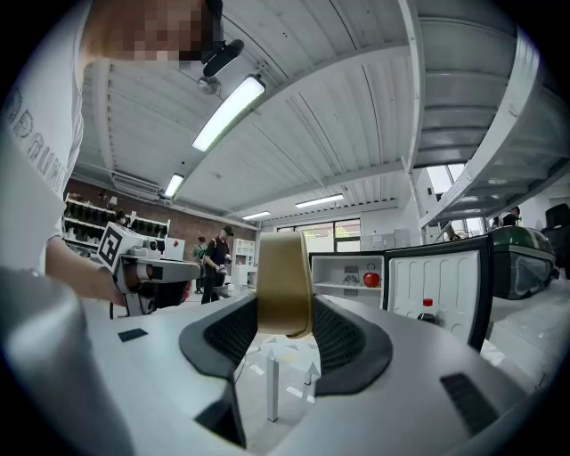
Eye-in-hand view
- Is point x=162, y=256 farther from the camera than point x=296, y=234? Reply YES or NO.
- YES
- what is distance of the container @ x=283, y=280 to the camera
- 0.3 feet
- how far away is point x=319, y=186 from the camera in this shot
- 9.2 feet
